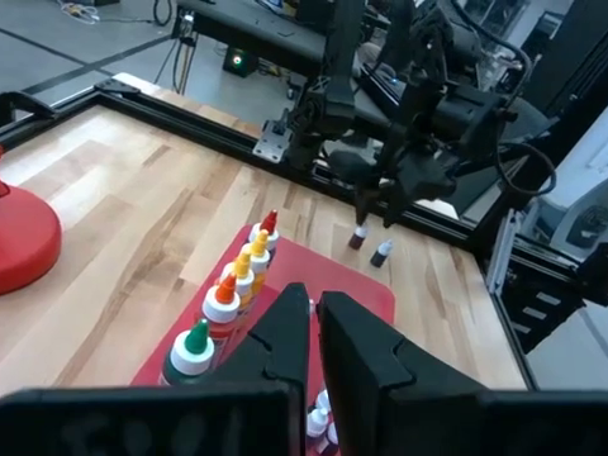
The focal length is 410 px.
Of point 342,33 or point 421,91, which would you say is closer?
point 421,91

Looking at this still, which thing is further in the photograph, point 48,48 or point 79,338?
point 48,48

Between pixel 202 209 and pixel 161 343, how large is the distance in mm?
233

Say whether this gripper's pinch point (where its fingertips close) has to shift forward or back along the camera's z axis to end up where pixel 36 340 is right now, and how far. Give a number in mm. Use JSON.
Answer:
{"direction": "forward", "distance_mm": 217}

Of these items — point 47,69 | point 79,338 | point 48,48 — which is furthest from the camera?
point 48,48

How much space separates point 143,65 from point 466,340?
3517 mm

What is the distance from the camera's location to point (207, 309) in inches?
12.14

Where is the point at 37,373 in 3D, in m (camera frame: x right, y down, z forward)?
(-0.210, 0.114, 0.307)

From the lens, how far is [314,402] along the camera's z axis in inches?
14.99

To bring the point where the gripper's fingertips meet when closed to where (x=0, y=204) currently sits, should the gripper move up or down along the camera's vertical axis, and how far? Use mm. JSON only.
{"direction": "up", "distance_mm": 43}

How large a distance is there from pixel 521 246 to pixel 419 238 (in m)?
0.23

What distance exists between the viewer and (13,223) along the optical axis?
1.228 ft

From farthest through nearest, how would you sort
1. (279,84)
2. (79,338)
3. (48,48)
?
(279,84) → (48,48) → (79,338)

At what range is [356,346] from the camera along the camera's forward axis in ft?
0.24

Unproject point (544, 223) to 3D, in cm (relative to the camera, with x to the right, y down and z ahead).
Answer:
(151.1, -2.7, 266.5)

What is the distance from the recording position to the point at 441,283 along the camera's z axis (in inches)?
25.56

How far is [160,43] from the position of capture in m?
3.90

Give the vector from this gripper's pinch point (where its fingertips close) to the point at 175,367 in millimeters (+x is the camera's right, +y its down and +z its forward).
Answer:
(-88, 72, 153)

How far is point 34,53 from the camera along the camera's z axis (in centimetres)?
282.5

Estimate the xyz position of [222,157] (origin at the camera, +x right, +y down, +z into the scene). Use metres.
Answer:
(-0.142, -0.121, 0.704)

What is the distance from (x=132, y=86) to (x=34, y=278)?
0.50 meters

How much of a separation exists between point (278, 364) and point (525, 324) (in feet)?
2.94

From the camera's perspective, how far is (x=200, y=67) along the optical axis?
3553 mm

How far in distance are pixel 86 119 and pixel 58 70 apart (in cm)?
268.9

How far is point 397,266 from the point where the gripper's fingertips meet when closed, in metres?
0.55

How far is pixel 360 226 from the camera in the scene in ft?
2.01

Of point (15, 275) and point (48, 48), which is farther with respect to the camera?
point (48, 48)
